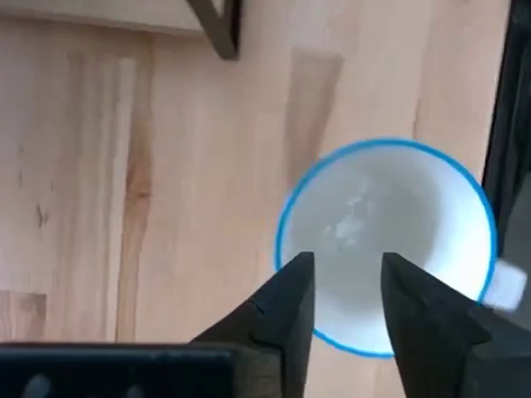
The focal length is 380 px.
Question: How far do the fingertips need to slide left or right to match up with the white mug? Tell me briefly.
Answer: The left/right gap between the gripper fingers and the white mug measures 0.7 inches right.

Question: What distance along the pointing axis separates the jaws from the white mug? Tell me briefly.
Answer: The approach depth from the fingertips to the white mug is about 1.8 inches.

